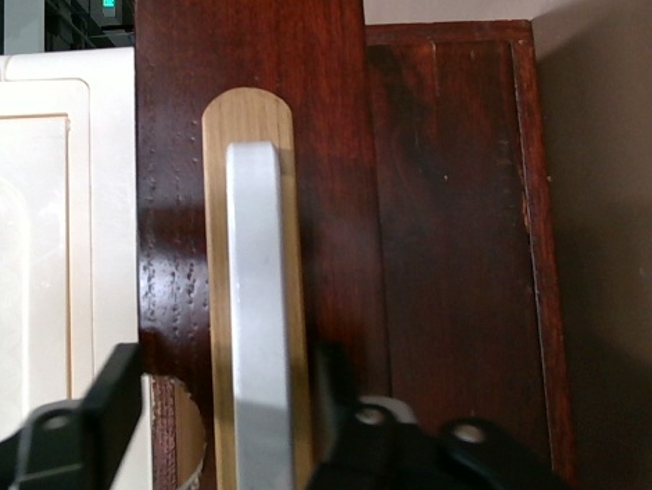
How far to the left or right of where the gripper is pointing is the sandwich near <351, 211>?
No sandwich visible
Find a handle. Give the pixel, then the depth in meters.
<262, 286>, 0.144 m
